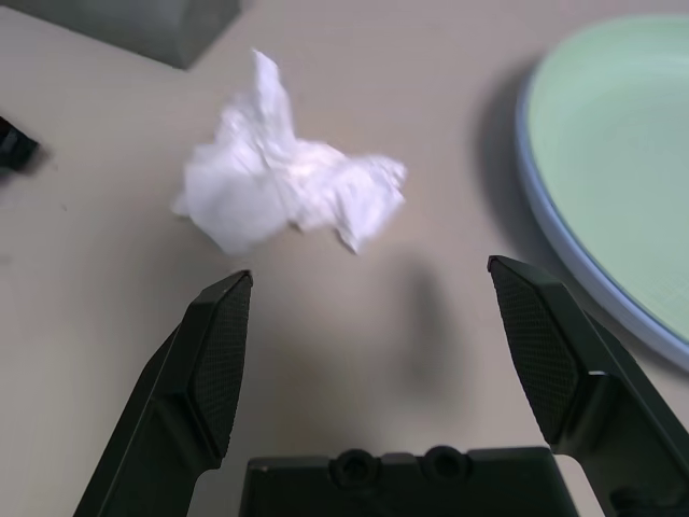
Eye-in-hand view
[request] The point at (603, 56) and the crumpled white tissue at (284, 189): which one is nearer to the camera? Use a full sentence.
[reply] Checking the point at (603, 56) against the crumpled white tissue at (284, 189), the one with less depth is the crumpled white tissue at (284, 189).
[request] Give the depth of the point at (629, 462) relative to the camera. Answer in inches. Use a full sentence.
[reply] The distance from the camera to the point at (629, 462) is 2.8 inches.
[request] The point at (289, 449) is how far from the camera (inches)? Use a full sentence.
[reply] The estimated depth of the point at (289, 449) from the camera is 5.0 inches.
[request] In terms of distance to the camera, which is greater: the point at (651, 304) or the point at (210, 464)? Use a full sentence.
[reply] Given the point at (651, 304) and the point at (210, 464), the farther one from the lens is the point at (651, 304).
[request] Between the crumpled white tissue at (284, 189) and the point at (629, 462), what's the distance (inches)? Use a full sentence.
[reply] The 3D distance between the crumpled white tissue at (284, 189) and the point at (629, 462) comes to 5.0 inches.
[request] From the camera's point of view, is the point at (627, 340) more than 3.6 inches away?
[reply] Yes
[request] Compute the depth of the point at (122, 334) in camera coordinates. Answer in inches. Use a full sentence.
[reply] The point at (122, 334) has a depth from the camera of 5.5 inches.
